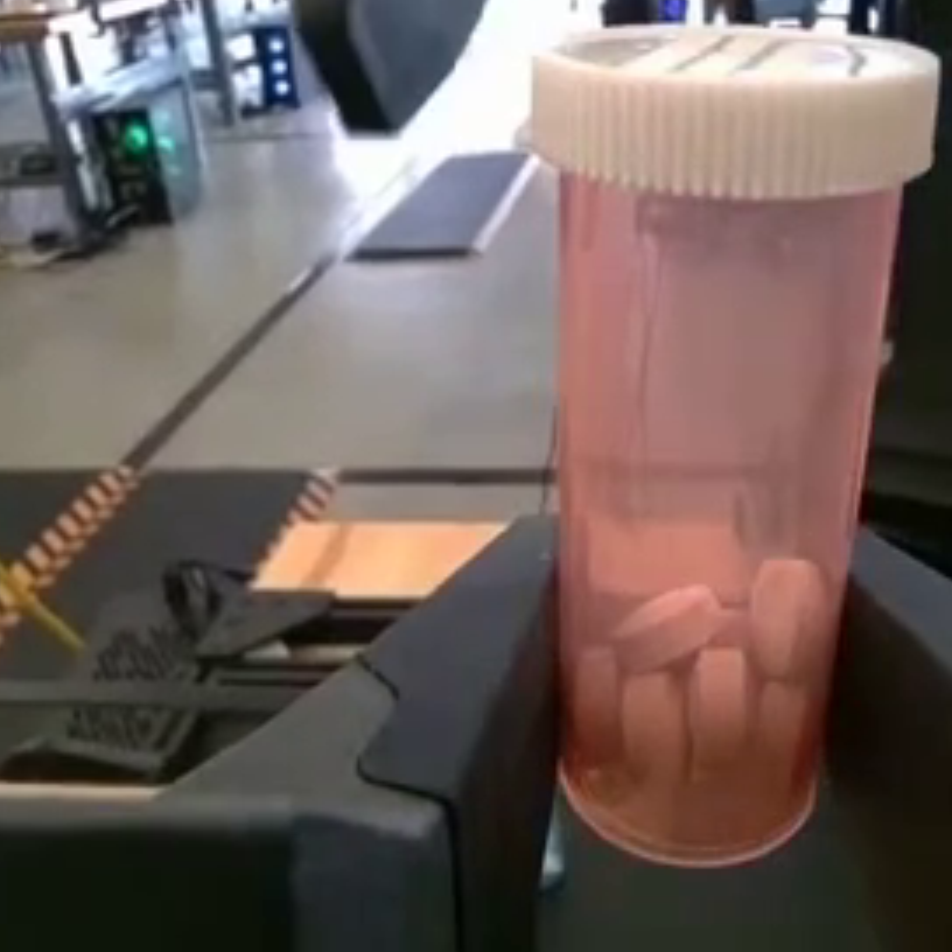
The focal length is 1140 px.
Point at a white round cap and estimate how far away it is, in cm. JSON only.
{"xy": [719, 113], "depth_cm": 6.8}
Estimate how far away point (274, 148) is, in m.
5.435
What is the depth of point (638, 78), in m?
0.069
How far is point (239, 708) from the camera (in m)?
0.568
